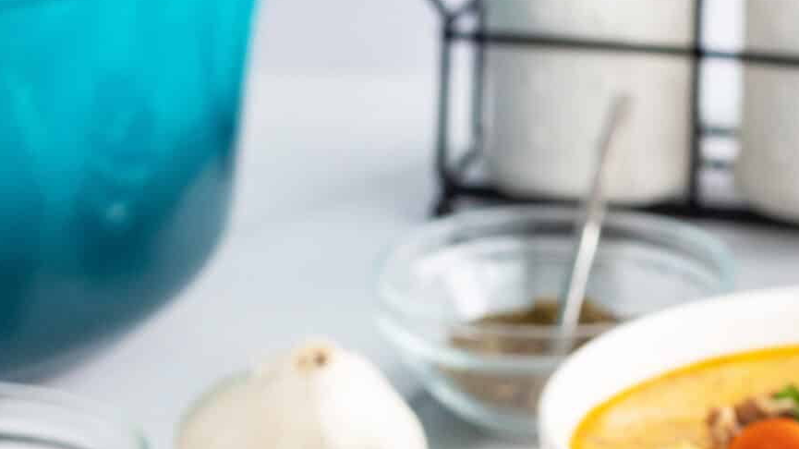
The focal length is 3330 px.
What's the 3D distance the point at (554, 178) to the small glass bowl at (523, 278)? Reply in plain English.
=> About 8.1 centimetres.
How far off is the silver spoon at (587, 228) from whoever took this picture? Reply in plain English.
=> 89.0 centimetres from the camera.
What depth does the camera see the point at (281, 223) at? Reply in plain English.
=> Estimated at 101.5 centimetres.
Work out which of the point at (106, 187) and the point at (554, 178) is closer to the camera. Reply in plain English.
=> The point at (106, 187) is nearer the lens.
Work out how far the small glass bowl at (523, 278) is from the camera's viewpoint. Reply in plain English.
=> 91.9 centimetres, roughly.
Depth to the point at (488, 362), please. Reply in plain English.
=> That's 83.5 centimetres.
